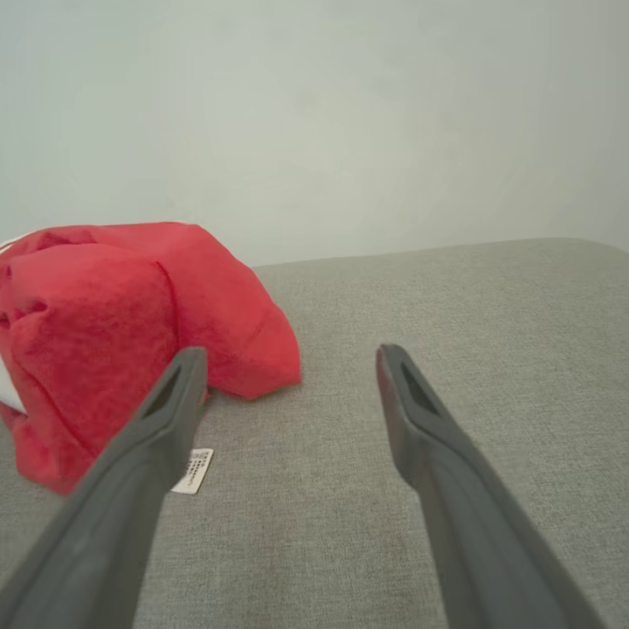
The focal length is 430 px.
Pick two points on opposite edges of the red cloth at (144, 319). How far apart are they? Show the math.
Real span ≈ 13.1 cm
Edges: (9, 374), (255, 276)
Apparent span = √((255 − 9)² + (374 − 276)²) = 265 px
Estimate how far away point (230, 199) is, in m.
0.617
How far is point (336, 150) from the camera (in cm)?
58.4
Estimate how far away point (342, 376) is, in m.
0.267
